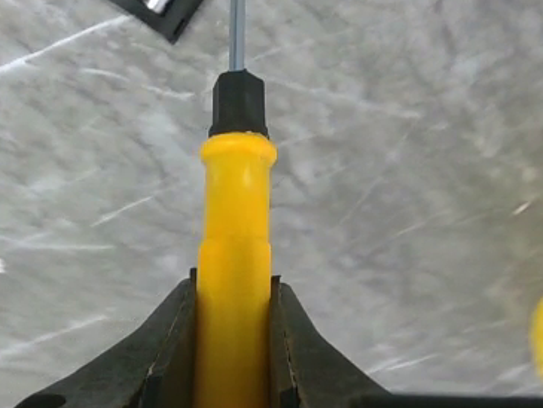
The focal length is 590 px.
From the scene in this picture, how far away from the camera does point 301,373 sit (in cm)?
8.8

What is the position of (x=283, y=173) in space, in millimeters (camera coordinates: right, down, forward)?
(5, -14, 273)

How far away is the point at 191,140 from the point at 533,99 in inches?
6.42

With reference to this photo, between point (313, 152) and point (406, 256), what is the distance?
0.08 metres

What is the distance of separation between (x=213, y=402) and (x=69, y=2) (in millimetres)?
170

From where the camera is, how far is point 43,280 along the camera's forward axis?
272 mm

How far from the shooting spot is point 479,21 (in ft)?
0.85

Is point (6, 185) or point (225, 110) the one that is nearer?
point (225, 110)

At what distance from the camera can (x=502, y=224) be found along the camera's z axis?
312 millimetres

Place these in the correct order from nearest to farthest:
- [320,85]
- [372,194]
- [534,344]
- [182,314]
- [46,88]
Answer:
[182,314], [46,88], [320,85], [372,194], [534,344]

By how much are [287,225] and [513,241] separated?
0.13 meters

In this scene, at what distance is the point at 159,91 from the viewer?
0.24m

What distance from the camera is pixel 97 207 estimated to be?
26.1 centimetres

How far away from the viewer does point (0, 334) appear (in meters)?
0.28

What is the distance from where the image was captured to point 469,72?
0.27 metres

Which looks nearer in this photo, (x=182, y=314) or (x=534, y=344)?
(x=182, y=314)

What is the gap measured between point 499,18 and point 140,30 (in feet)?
0.51

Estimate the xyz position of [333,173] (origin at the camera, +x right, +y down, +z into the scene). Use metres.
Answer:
(0.029, -0.014, 0.278)

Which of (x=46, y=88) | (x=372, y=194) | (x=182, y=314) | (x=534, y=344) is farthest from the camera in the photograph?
(x=534, y=344)

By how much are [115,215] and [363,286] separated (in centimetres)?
13.5

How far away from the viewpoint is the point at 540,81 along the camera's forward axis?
27.8 centimetres

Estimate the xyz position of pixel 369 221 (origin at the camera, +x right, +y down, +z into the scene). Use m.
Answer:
(0.049, 0.009, 0.294)

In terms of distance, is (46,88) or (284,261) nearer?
(46,88)
